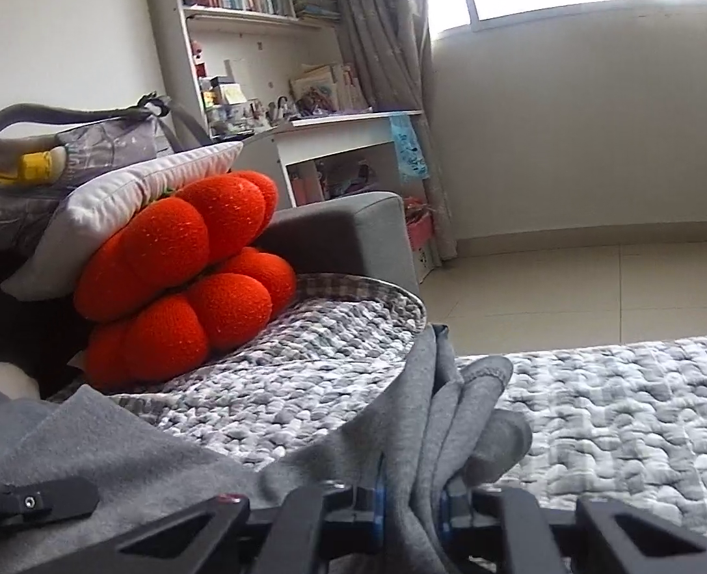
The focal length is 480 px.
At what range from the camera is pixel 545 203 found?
202.6 cm

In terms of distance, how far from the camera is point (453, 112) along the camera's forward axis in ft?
6.882

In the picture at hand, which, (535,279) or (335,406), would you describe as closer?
(335,406)

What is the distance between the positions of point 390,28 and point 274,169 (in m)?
1.082

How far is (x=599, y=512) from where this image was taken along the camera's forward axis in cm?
7.2

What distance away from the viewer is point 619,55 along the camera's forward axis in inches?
65.10

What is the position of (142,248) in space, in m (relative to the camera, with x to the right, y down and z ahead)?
(-0.281, -0.057, 0.603)

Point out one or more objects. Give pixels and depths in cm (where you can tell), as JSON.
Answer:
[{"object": "grey garment", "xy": [429, 424]}, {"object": "bedspread", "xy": [696, 436], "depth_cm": 23.4}]

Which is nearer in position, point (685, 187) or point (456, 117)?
point (685, 187)

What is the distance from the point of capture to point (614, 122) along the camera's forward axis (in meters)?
1.758

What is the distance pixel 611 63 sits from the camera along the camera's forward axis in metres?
1.682

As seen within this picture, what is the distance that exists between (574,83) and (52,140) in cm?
192.3

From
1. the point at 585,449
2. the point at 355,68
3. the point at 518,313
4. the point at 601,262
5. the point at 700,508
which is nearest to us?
the point at 700,508

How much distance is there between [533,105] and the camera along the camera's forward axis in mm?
1910

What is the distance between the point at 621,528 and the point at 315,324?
622 mm

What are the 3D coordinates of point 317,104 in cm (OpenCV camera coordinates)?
(-17.0, -79.3, 200.1)

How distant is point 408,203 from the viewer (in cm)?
207.6

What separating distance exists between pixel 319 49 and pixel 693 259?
1.879 meters
